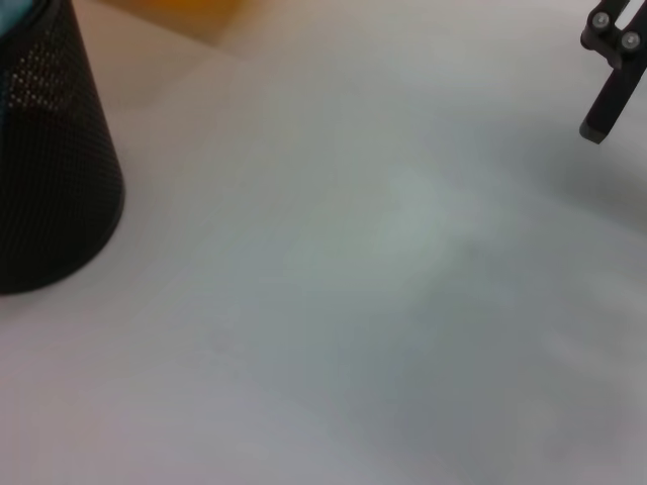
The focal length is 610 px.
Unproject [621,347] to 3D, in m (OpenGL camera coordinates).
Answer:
(0.115, -0.039, -0.236)

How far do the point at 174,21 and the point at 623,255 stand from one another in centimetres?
22.4

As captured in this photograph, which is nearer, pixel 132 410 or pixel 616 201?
pixel 132 410

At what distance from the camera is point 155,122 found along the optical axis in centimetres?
26.2

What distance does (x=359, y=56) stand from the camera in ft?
0.966

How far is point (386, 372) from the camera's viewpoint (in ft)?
0.722

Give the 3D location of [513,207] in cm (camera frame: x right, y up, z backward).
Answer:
(8.3, 1.6, -26.2)

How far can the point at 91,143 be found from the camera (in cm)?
19.3

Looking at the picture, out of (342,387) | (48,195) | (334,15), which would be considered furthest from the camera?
(334,15)

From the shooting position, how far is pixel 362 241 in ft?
0.804

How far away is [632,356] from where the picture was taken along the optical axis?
234 millimetres

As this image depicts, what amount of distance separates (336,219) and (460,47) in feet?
0.396

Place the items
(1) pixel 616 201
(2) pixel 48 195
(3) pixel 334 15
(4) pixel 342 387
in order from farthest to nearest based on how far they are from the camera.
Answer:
(3) pixel 334 15, (1) pixel 616 201, (4) pixel 342 387, (2) pixel 48 195

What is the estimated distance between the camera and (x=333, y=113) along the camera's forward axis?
0.276 meters

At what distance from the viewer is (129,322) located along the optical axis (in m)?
0.219

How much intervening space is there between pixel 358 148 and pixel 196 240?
0.269 feet

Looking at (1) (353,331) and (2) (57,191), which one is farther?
(1) (353,331)

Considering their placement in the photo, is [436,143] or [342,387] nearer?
[342,387]

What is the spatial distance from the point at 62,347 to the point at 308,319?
0.281ft

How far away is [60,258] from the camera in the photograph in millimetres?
215

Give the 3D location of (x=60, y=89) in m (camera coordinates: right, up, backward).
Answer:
(-0.068, 0.041, -0.165)

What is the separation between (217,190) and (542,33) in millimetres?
189

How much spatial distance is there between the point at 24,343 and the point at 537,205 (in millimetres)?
206
